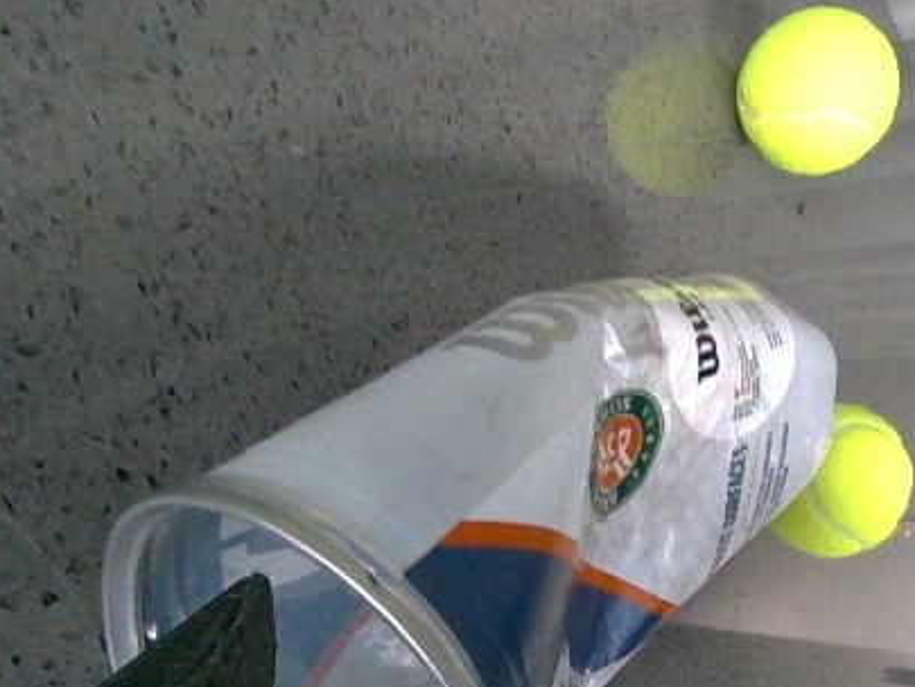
What is the fingertip distance to the can at (475,532)?
a. 2.9 cm
b. 1.8 cm
a

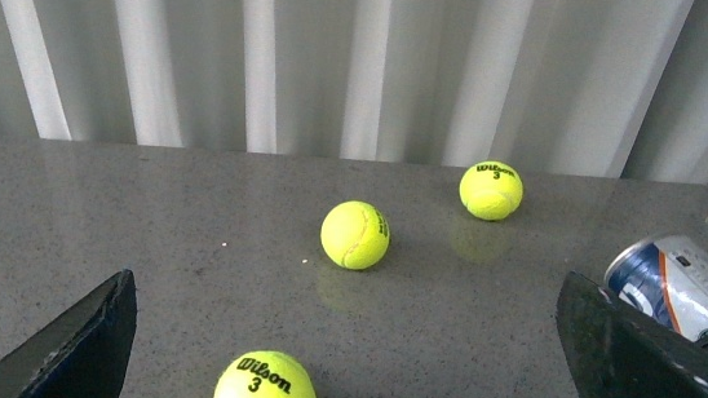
What is the fingertip distance to the can at (659,274)?
a. 94.9 cm
b. 24.3 cm
c. 38.3 cm
d. 60.3 cm
c

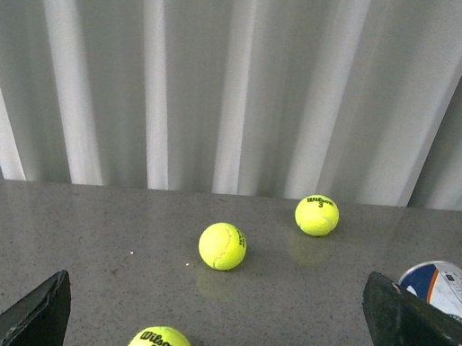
What is the fingertip distance to the can at (438,282)?
a. 24.8 cm
b. 39.9 cm
b

